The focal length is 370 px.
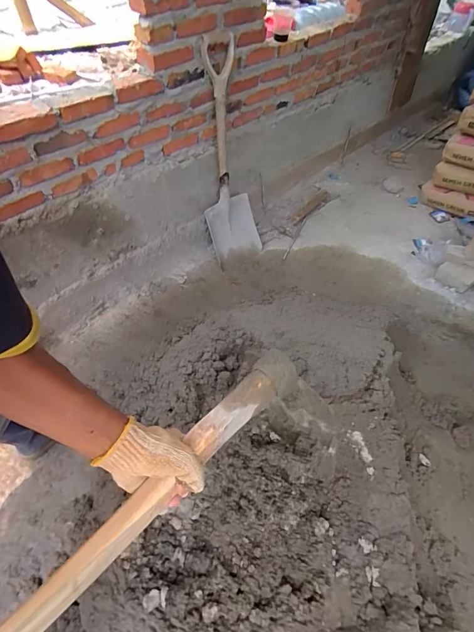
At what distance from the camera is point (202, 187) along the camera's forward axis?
1516 mm

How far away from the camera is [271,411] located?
2.229 ft

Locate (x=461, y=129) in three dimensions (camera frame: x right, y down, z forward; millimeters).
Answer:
(1031, -855, 1688)

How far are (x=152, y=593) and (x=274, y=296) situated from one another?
1.05 m

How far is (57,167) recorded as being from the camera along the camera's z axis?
1101 millimetres

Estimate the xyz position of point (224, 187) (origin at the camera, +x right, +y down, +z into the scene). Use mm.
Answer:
(-54, -539, 1540)

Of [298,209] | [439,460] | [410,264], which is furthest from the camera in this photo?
[298,209]

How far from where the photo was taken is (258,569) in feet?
2.80

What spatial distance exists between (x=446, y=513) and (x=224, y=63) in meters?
1.62

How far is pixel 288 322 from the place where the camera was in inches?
49.46

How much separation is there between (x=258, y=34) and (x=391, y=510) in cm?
170.1

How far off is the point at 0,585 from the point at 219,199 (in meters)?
1.44

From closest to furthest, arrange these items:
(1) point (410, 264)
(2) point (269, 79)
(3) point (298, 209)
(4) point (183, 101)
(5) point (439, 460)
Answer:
(5) point (439, 460) → (4) point (183, 101) → (2) point (269, 79) → (1) point (410, 264) → (3) point (298, 209)

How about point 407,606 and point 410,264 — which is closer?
point 407,606

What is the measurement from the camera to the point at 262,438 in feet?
2.28

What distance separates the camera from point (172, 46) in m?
1.18

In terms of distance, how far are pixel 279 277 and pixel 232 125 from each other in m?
0.68

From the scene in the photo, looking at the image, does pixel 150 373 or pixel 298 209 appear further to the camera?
pixel 298 209

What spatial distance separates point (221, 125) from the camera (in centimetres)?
138.5

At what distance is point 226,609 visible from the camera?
0.80 m

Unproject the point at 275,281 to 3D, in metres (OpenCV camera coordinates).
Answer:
(0.177, -0.160, 1.689)

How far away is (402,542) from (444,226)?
5.232 feet

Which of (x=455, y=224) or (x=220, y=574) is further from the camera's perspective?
(x=455, y=224)
